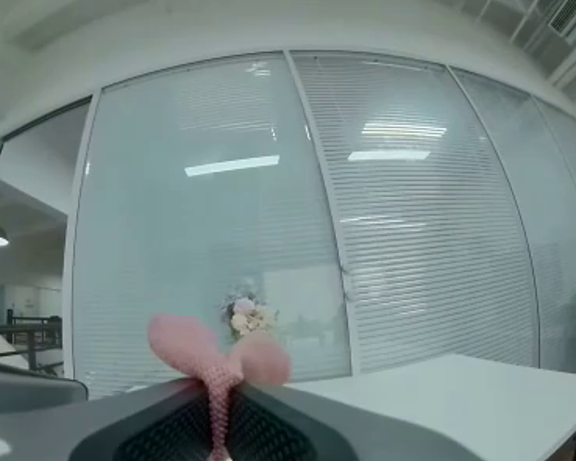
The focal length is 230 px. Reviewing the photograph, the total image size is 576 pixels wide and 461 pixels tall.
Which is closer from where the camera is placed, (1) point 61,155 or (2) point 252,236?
(2) point 252,236

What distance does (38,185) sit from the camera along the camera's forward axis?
3.336 ft

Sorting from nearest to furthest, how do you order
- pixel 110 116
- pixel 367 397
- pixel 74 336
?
pixel 367 397
pixel 74 336
pixel 110 116

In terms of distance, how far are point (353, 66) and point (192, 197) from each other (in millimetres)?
1129

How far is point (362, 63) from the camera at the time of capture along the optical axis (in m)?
1.242

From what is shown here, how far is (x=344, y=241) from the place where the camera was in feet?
2.857

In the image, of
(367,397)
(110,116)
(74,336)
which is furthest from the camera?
(110,116)

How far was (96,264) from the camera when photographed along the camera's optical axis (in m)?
0.724

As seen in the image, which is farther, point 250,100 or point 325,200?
point 250,100

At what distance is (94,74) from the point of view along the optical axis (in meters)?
1.070

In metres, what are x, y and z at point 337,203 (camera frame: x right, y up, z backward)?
(0.189, 0.100, -0.918)

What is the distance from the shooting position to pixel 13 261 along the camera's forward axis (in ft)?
3.563

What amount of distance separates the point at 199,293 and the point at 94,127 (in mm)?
1067

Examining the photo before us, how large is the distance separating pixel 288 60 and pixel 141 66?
0.848 meters

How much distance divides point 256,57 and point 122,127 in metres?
0.807

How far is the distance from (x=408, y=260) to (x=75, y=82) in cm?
212.5

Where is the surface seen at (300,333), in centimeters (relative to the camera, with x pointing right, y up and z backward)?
(5.3, -34.2, -75.8)

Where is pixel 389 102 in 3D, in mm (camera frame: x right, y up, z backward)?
(528, 637, -1146)

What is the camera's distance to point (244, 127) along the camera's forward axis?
3.249 feet

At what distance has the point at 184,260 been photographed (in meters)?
0.781

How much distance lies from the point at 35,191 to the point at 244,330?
1711mm

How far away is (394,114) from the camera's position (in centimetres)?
111.9

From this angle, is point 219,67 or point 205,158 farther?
point 219,67
